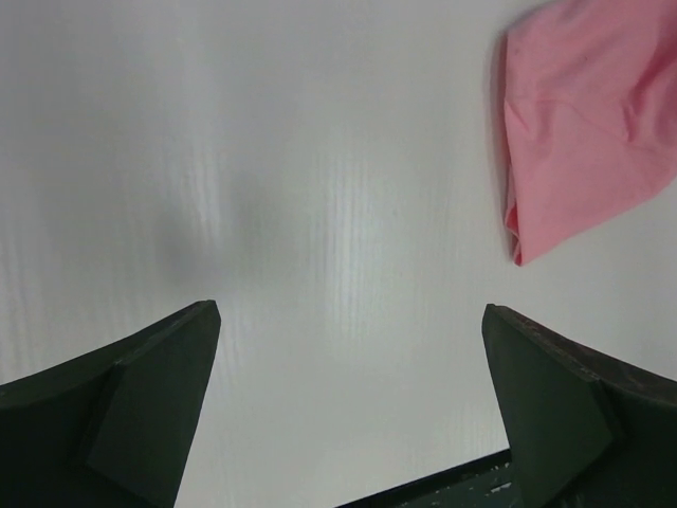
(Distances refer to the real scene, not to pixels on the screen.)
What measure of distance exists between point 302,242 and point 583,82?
0.217 m

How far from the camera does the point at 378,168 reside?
0.246m

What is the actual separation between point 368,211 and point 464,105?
3.35 inches

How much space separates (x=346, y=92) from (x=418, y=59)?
47 millimetres

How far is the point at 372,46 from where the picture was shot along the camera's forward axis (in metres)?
0.233

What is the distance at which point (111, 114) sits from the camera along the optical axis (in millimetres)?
194

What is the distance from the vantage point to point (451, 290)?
28.0 centimetres

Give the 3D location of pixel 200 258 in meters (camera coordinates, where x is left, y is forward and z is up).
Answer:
(0.065, 0.219, -0.002)

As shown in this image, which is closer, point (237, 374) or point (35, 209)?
point (35, 209)

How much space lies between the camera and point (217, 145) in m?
0.213

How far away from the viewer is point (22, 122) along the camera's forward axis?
0.602ft

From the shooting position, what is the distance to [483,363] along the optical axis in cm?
30.1

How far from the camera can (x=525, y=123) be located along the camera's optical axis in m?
0.280

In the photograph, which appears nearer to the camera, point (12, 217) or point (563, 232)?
point (12, 217)

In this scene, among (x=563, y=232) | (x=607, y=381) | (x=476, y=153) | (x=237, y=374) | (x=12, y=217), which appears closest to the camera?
(x=607, y=381)

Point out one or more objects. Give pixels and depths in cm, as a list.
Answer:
- pink t-shirt (628, 106): 31.3 cm

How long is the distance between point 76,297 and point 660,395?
21.0 cm

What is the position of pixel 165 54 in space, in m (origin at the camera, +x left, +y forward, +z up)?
(0.074, 0.198, 0.086)
